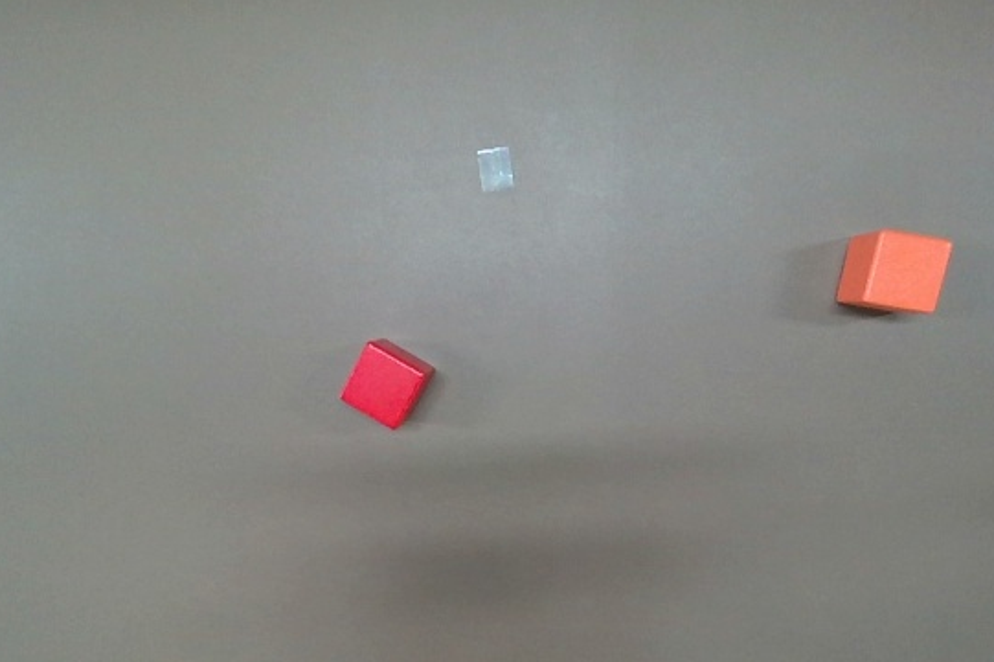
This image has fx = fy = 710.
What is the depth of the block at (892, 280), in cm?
47.6
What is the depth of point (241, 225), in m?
0.549
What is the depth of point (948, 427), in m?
0.546
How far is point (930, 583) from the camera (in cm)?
57.0
